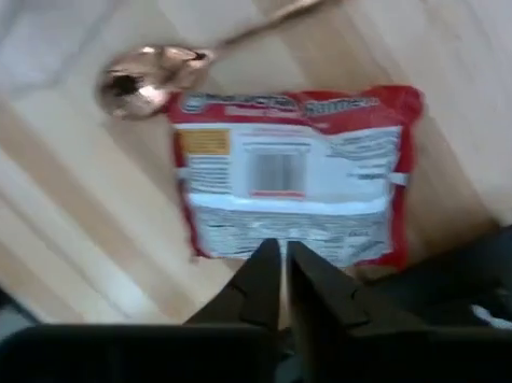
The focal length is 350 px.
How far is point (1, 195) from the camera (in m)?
0.294
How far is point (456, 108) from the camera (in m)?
0.188
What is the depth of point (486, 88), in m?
0.181
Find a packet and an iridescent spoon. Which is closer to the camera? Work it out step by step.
Packet: at (295, 159), depth ≈ 18.0 cm
Iridescent spoon: at (151, 71), depth ≈ 20.8 cm
Comparison: 18.0 < 20.8
Closer to the camera: packet
